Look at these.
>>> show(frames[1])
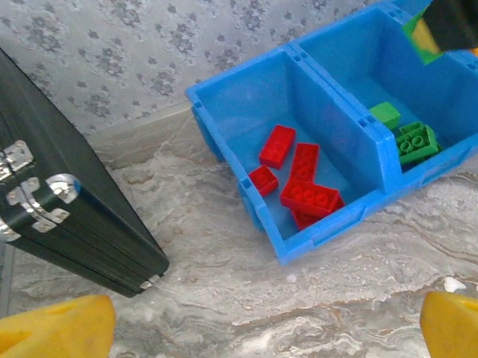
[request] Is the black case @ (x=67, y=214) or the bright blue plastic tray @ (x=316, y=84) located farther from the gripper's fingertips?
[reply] The bright blue plastic tray
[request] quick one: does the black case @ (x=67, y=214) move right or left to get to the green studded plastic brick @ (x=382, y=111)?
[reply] Right
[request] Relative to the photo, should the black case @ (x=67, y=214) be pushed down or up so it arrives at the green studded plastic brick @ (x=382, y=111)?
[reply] Up
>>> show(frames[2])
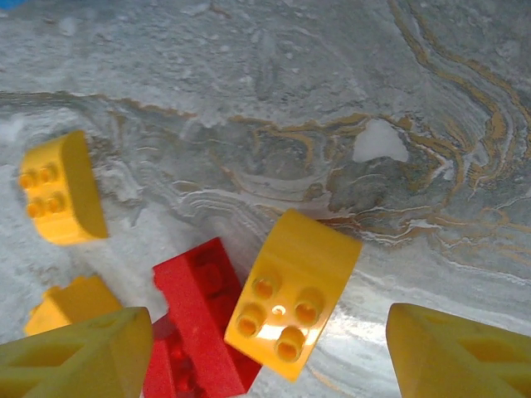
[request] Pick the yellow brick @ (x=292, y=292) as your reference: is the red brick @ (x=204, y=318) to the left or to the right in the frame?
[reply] Left
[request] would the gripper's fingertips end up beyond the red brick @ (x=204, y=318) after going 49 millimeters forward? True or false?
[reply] True
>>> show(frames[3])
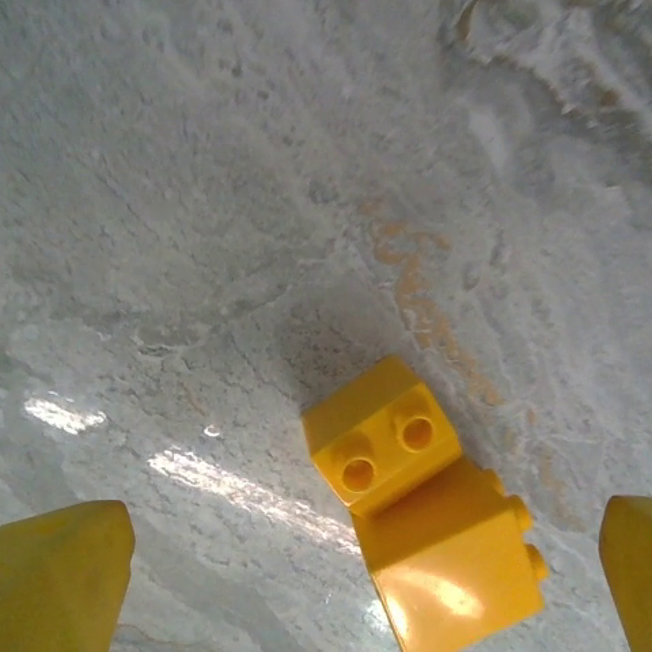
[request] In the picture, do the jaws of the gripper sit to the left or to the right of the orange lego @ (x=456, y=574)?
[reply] Left
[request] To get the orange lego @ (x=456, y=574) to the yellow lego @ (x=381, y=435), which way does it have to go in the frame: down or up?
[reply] Up
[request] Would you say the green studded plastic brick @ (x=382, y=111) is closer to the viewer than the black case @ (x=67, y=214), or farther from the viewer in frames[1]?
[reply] Farther
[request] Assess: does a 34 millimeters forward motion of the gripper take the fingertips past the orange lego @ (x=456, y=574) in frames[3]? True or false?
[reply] True
